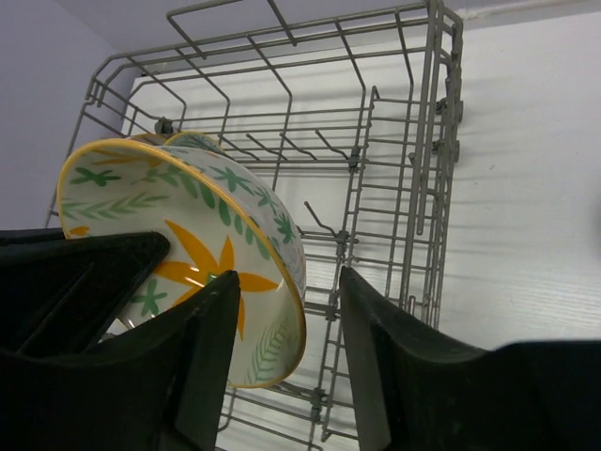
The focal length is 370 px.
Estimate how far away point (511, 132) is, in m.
0.430
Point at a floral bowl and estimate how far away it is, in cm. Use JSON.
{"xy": [223, 221], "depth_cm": 18.4}
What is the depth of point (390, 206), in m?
0.454
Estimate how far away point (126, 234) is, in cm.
18.1
